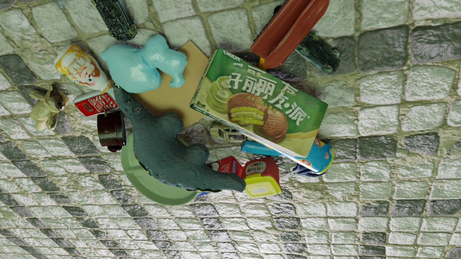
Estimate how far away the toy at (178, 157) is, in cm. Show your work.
Endpoints: (115, 86), (220, 191)
Real size ≈ 32.8 cm
Apparent size = √((220 − 115)² + (191 − 86)²) = 148 px
Focal length ≈ 330 px
Distance from the camera = focal length × real size / apparent size = 330 × 32.8 / 148 = 73.1 cm
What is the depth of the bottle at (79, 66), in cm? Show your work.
Endpoints: (60, 53), (107, 89)
Real size ≈ 11.9 cm
Apparent size = √((107 − 60)² + (89 − 53)²) = 59 px
Distance from the camera = focal length × real size / apparent size = 330 × 11.9 / 59 = 66.6 cm
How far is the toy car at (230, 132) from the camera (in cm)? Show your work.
Endpoints: (211, 124), (246, 139)
Real size ≈ 8.8 cm
Apparent size = √((246 − 211)² + (139 − 124)²) = 38 px
Distance from the camera = focal length × real size / apparent size = 330 × 8.8 / 38 = 76.4 cm
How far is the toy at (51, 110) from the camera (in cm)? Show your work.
Endpoints: (52, 84), (52, 130)
Real size ≈ 10.8 cm
Apparent size = 130 − 84 = 46 px
Distance from the camera = focal length × real size / apparent size = 330 × 10.8 / 46 = 77.5 cm
